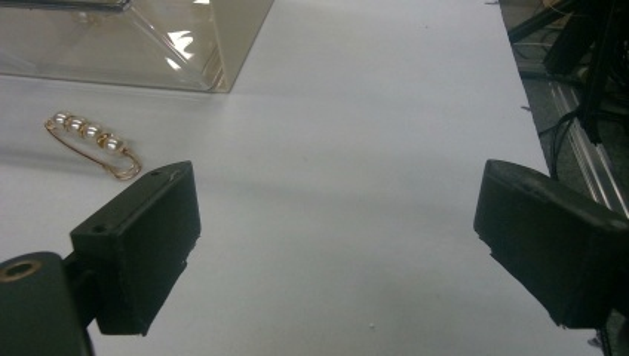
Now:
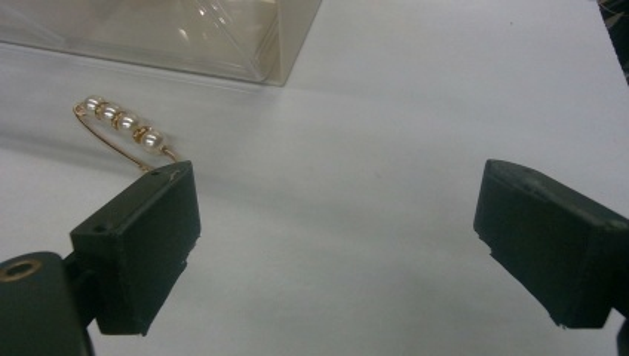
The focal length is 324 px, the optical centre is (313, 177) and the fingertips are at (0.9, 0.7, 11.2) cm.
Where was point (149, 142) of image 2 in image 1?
[111, 146]
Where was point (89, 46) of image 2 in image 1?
[58, 70]
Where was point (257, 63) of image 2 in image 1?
[204, 74]
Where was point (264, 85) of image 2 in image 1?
[212, 93]
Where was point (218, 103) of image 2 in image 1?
[172, 110]
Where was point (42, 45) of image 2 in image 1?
[15, 72]
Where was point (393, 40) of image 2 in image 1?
[327, 48]
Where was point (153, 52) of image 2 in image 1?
[114, 71]
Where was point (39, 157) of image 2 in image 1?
[14, 166]
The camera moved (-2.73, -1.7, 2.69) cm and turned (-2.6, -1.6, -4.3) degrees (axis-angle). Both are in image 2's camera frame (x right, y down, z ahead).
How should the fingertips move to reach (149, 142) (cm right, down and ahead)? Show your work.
In image 1: (111, 146)
Lens distortion: small
Without the rotation = (111, 146) rotated by (2.6, 1.6, 4.3) degrees = (126, 117)
Shift in y = 117 - 142 = -25 px
Pixels from centre = 117 - 177 = -60 px
Depth = (focal length * move down - pixels from centre * move ahead) / shift = (324 * (-1.7) - (-60) * 2.69) / (-25) = (-550.8 - (-161.4)) / (-25) = -389.4 / (-25) = 15.6 cm
Right of the camera = (x - centre x) * depth / focal length = (149 - 313) * 15.6 / 324 = -7.9 cm
Down from the camera = (y - centre y) * depth / focal length = (142 - 177) * 15.6 / 324 = -1.7 cm
From the fingertips = (right, down, depth) - fingertips = (-7.9, -1.7, 15.6) - (0.9, 0.7, 11.2) = (-8.8, -2.4, 4.4) cm
Between the fingers? no
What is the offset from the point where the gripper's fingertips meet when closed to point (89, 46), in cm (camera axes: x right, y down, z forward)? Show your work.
In image 1: (58, 70)
Lens distortion: small, but the point shifts too little to triangulate reliably
Depth: about 18.9 cm
Right of the camera = (x - centre x) * depth / focal length = (89 - 313) * 18.9 / 324 = -13.1 cm
Down from the camera = (y - centre y) * depth / focal length = (46 - 177) * 18.9 / 324 = -7.6 cm
From the fingertips = (right, down, depth) - fingertips = (-13.1, -7.6, 18.9) - (0.9, 0.7, 11.2) = (-14.0, -8.3, 7.7) cm
Between the fingers? no
